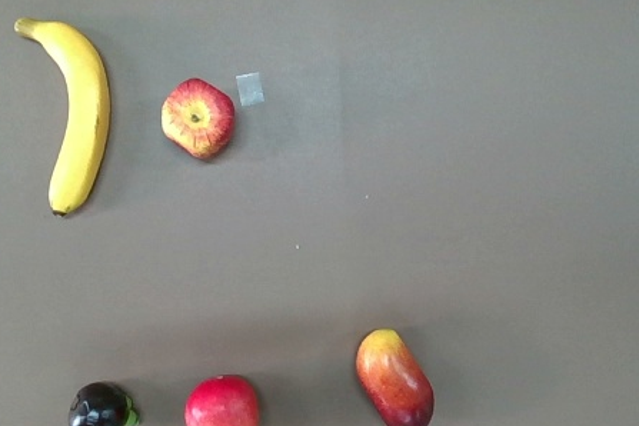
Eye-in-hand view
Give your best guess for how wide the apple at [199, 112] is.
Roughly 6.7 centimetres

